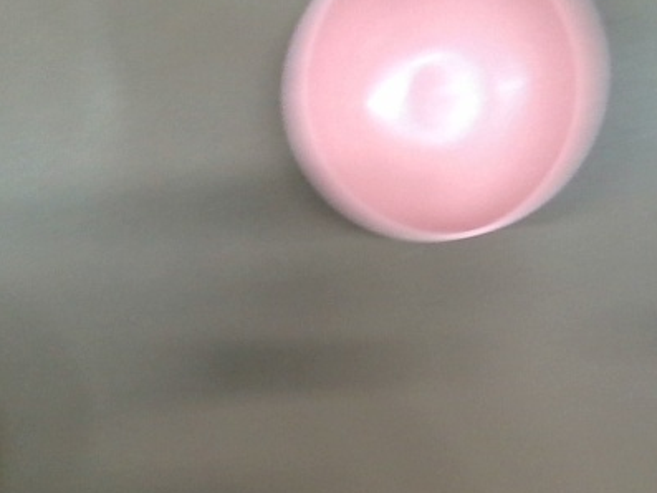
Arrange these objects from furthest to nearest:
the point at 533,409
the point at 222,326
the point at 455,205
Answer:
1. the point at 222,326
2. the point at 533,409
3. the point at 455,205

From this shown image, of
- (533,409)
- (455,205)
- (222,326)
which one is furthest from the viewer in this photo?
(222,326)

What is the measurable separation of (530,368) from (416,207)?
0.114 metres

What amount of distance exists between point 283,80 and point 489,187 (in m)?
0.126

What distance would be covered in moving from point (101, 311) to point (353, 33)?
22.3 centimetres

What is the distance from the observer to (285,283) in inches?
14.75

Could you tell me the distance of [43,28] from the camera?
1.248 feet

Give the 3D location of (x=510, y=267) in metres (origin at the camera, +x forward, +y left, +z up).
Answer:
(0.349, -0.101, -0.012)

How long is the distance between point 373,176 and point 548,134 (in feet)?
0.294

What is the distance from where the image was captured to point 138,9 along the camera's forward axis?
36.8cm

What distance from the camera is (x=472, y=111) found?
0.334m

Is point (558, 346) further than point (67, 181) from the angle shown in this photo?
No

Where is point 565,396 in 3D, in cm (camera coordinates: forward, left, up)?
(35.2, -13.5, -8.5)

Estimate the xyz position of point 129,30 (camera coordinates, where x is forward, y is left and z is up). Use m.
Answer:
(0.371, 0.109, 0.119)

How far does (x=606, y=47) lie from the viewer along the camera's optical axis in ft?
1.065

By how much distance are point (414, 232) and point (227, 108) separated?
129mm

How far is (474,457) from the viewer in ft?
1.204

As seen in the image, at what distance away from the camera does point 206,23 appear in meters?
0.362

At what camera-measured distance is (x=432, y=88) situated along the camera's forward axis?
335 mm

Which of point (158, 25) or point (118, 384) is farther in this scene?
point (118, 384)

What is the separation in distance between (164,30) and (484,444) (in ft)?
0.972

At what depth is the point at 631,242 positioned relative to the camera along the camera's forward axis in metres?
0.335

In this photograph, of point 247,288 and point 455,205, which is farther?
point 247,288
